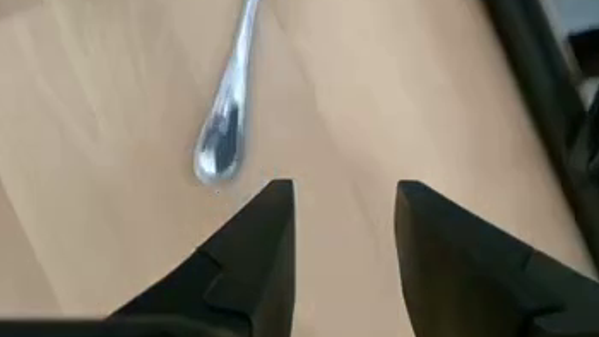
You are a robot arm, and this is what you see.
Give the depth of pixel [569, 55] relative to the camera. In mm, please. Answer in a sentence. Seen from the camera, pixel [569, 55] lies at a depth of 270 mm.
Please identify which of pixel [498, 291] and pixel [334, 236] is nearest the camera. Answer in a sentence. When pixel [498, 291] and pixel [334, 236] are compared by distance to the camera, the closer is pixel [498, 291].
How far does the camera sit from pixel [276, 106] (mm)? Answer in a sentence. The photo places pixel [276, 106] at a depth of 259 mm.
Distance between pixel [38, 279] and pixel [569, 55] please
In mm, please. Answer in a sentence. Pixel [38, 279] and pixel [569, 55] sit about 268 mm from each other.
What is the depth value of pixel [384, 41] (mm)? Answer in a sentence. Seen from the camera, pixel [384, 41] lies at a depth of 268 mm.
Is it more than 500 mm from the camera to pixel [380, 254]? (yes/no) no
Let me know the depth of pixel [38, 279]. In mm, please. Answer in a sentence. The distance from the camera to pixel [38, 279] comes out to 242 mm.
